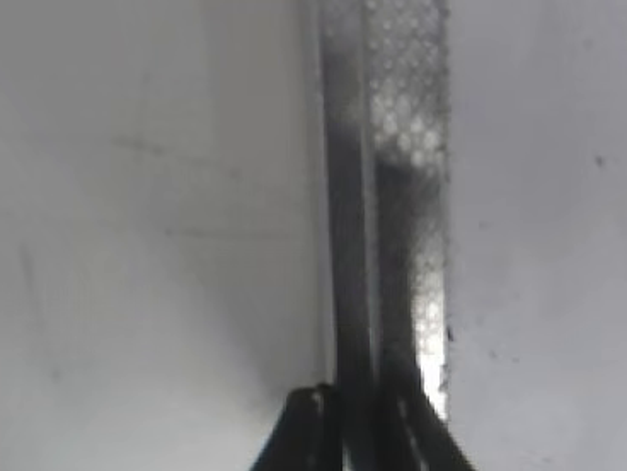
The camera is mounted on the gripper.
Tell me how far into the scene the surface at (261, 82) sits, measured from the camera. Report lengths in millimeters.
101mm
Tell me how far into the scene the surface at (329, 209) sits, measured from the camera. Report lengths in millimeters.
105mm
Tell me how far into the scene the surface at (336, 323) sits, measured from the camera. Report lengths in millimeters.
110mm
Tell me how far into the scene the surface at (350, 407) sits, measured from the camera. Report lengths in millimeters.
113mm
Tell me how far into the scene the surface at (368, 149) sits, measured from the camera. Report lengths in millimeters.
102mm
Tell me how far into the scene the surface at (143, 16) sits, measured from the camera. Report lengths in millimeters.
101mm
